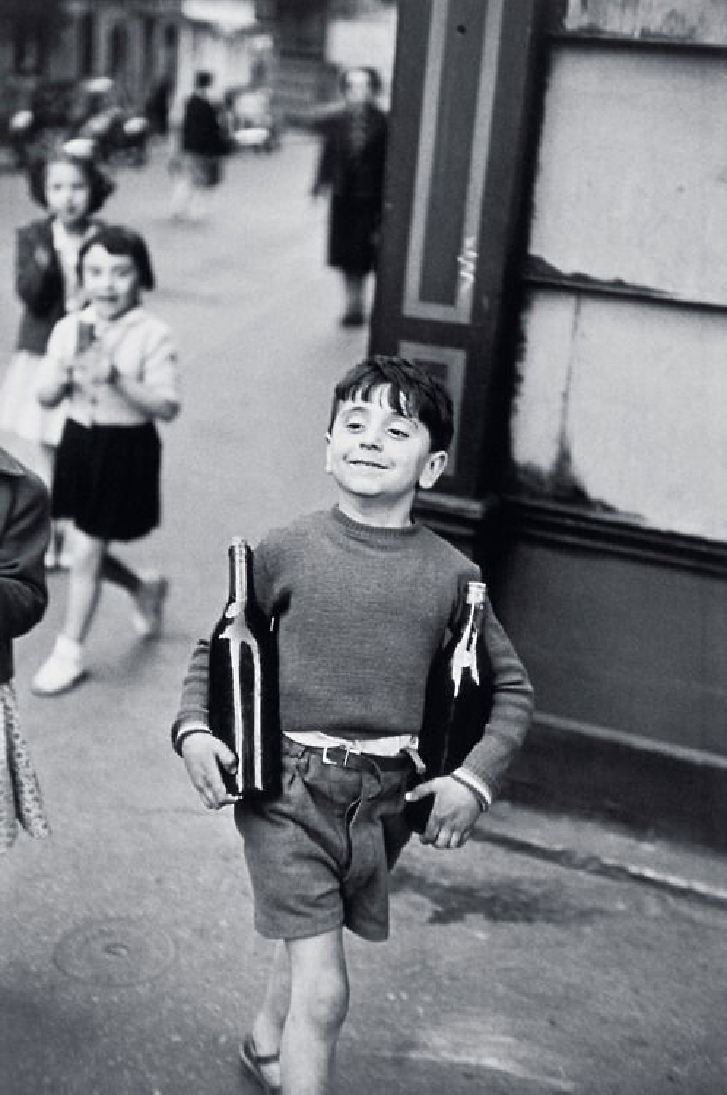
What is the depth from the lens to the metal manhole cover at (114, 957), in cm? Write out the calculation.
Opposite edges: (53, 952), (175, 952)
True size parallel to the image plane ≈ 30.7 cm
Apparent size = 175 - 53 = 122 px
Focal length ≈ 1420 px
Distance = focal length * true size / apparent size = 1420 * 30.7 / 122 = 357.3 cm
